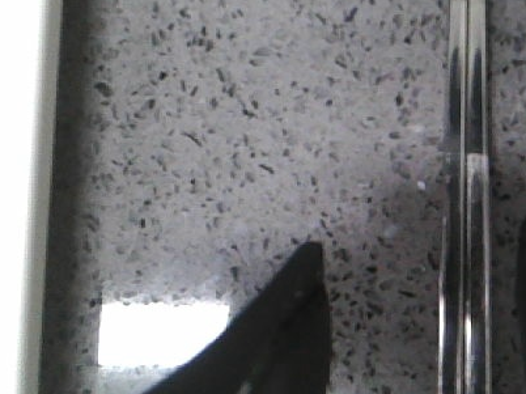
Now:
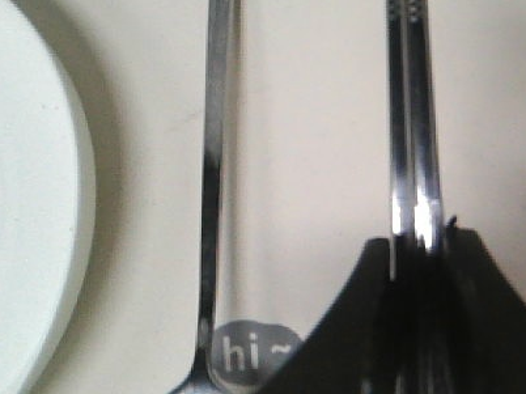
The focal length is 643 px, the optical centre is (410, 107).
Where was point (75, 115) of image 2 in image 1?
out of view
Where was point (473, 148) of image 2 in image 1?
out of view
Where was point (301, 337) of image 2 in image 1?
out of view
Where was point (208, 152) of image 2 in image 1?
out of view
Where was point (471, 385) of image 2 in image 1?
on the gripper
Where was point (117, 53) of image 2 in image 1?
out of view
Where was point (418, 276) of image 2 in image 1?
on the gripper
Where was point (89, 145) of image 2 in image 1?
out of view
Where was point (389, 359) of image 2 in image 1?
on the gripper
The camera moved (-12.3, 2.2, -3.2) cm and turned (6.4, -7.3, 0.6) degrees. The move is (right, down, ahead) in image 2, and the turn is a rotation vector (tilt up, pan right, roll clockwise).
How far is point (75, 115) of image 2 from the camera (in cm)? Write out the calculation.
Same point in image 1: out of view, so can't triangulate
Depth by eye ≈ 20.6 cm
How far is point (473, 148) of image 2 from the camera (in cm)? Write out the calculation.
Same point in image 1: out of view, so can't triangulate
Depth by eye ≈ 19.8 cm
